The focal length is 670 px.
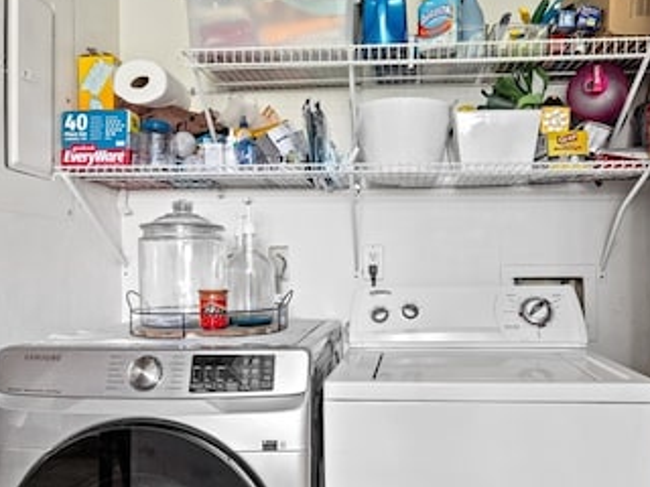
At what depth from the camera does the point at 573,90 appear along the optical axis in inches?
70.6

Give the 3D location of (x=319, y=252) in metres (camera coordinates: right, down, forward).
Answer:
(-0.01, 0.03, 2.10)

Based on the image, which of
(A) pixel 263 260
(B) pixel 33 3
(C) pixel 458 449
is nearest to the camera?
(C) pixel 458 449

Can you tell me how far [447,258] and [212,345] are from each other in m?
0.87

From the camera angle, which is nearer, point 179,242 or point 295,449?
point 295,449

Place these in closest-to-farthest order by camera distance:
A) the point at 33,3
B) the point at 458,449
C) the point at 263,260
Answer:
1. the point at 458,449
2. the point at 33,3
3. the point at 263,260

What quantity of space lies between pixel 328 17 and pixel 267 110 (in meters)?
0.33

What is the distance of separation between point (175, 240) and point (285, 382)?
76cm

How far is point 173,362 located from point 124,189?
889mm

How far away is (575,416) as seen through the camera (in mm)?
1284

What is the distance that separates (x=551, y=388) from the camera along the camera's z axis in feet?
4.26

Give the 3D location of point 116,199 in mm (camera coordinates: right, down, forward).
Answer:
(-657, -139, 2162)

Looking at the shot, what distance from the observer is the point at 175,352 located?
4.71 feet

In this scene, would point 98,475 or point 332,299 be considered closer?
point 98,475

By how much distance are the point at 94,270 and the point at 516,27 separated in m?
1.37

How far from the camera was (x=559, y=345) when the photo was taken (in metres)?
1.79

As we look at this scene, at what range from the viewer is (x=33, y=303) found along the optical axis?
172cm

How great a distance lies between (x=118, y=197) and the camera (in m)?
2.17

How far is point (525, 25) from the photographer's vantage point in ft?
5.75

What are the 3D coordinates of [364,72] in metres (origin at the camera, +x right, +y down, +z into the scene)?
(0.11, -0.49, 1.91)

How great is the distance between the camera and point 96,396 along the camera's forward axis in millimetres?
1417

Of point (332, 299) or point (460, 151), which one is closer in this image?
point (460, 151)

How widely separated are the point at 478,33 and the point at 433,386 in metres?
0.96
